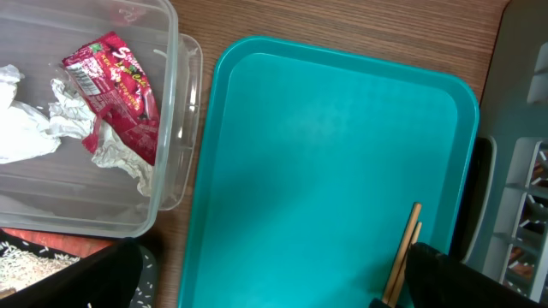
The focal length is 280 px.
1. Lateral offset direction of the white tissue at (x=27, y=142) relative to the TCP: left or right?
left
2. Lateral offset direction of the red wrapper relative to the TCP: left or right?
left
